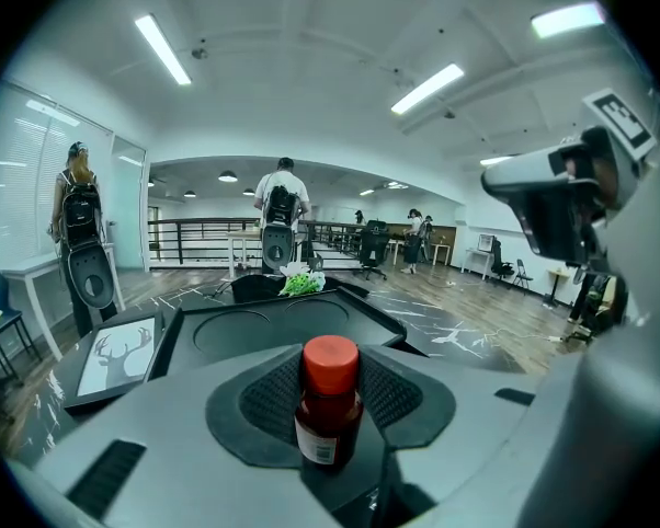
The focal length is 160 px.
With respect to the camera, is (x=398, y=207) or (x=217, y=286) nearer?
(x=217, y=286)

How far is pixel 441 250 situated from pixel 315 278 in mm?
6032

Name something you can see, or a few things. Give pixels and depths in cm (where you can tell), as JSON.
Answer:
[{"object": "bottle", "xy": [327, 425]}, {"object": "dark box", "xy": [270, 329], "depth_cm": 16.5}]

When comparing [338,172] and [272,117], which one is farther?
[338,172]

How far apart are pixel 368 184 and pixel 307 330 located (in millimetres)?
5578

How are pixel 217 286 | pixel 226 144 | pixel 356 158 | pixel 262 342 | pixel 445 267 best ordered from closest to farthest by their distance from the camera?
1. pixel 262 342
2. pixel 217 286
3. pixel 226 144
4. pixel 356 158
5. pixel 445 267

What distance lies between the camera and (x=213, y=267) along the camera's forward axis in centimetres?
276.5

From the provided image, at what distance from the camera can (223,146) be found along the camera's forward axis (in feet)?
7.31

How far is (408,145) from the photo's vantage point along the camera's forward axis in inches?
125.30

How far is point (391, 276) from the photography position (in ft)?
10.79

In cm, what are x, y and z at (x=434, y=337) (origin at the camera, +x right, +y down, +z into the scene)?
(19.5, 13.7, 26.2)

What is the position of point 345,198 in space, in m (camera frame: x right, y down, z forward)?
(0.501, -2.048, 4.962)

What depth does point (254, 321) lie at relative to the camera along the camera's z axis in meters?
0.17

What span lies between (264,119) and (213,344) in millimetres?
3606

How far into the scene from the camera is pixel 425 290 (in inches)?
102.57

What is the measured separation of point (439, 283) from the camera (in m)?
3.05

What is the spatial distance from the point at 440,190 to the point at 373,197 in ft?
6.74

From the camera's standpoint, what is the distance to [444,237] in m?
4.90
